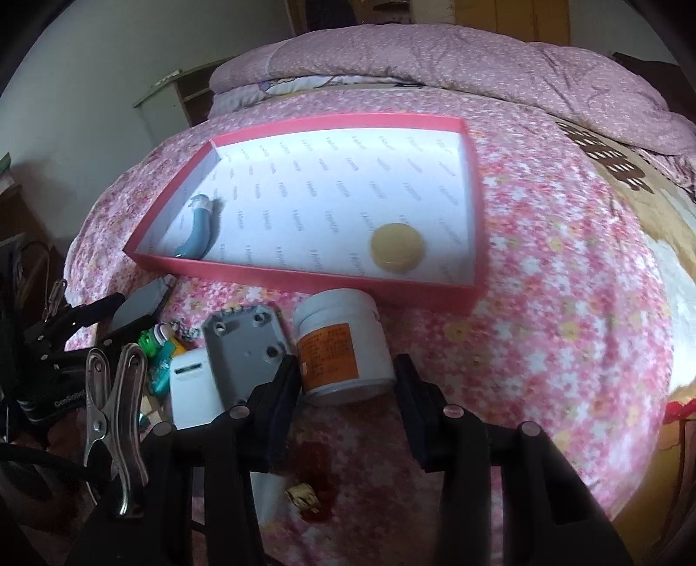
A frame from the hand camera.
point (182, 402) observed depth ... 12.0 centimetres
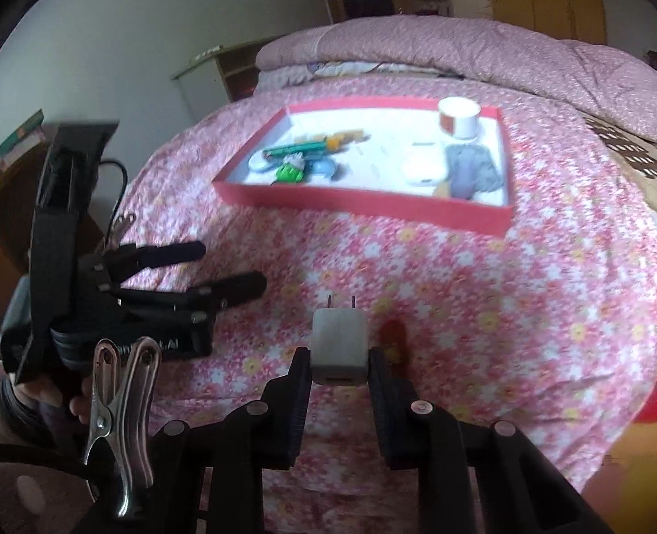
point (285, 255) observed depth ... 22.6 centimetres
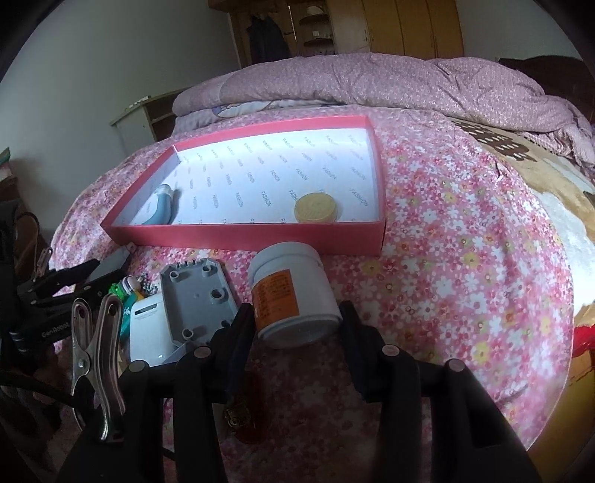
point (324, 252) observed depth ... 14.8 centimetres
